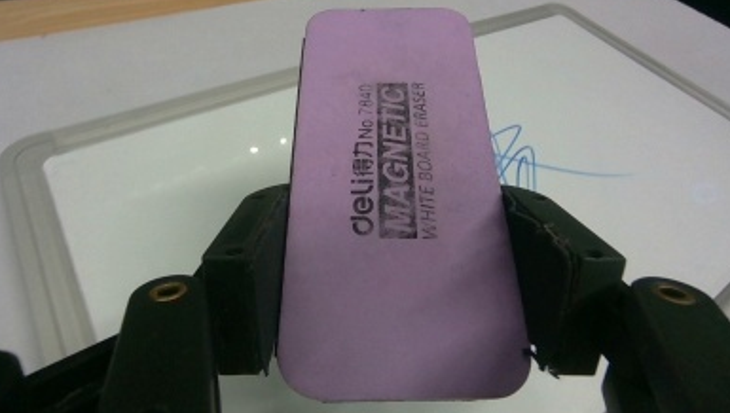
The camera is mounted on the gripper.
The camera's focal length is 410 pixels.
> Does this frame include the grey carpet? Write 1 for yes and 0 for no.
0
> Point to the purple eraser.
x=399, y=203
